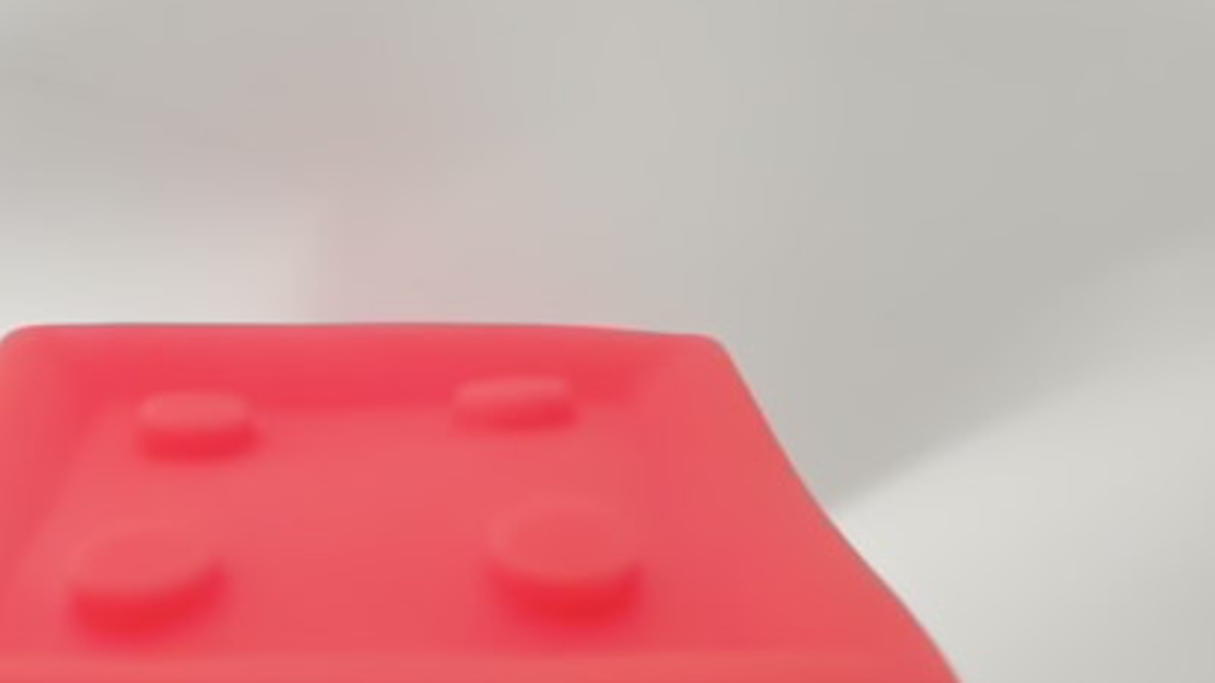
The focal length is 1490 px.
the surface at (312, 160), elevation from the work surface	0 mm.
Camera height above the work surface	150 mm.
